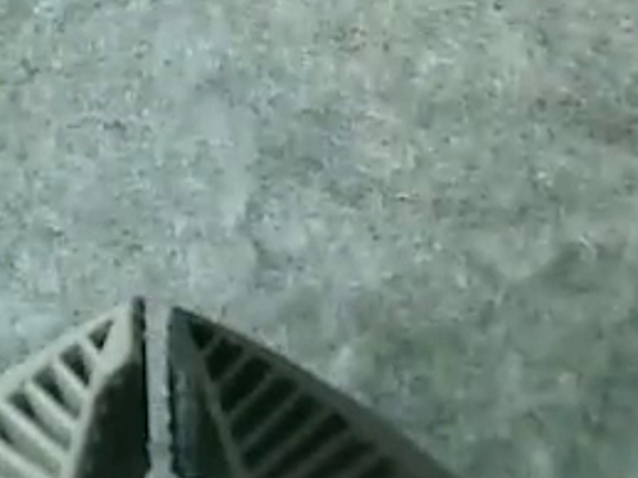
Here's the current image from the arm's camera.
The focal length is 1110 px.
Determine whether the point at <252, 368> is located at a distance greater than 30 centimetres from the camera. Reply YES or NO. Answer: NO
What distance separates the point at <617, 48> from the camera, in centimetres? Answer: It's roughly 21.4 centimetres from the lens.
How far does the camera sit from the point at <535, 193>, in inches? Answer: The camera is 7.9 inches from the point at <535, 193>.
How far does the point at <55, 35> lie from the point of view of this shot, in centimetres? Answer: Depth: 20.6 centimetres.
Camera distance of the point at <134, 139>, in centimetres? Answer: I'd say 19.8 centimetres.
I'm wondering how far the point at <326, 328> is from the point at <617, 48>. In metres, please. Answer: I'd say 0.081 metres.
